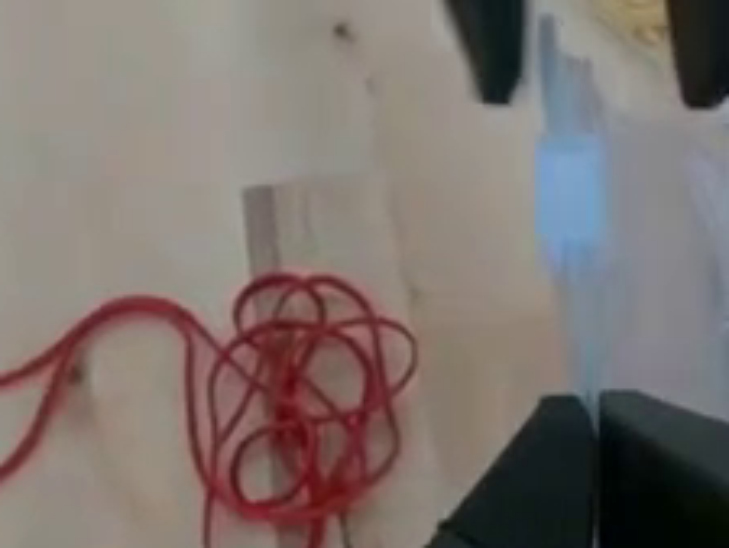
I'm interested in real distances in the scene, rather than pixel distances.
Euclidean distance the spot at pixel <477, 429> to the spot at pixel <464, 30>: 19.0cm
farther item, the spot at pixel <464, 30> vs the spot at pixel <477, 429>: the spot at pixel <477, 429>
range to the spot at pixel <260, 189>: 32.9cm
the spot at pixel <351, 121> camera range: 33.9cm
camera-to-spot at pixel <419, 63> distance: 34.9cm
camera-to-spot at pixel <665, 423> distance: 9.2cm
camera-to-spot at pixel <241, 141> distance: 33.8cm
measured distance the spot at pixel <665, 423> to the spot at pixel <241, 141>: 26.0cm
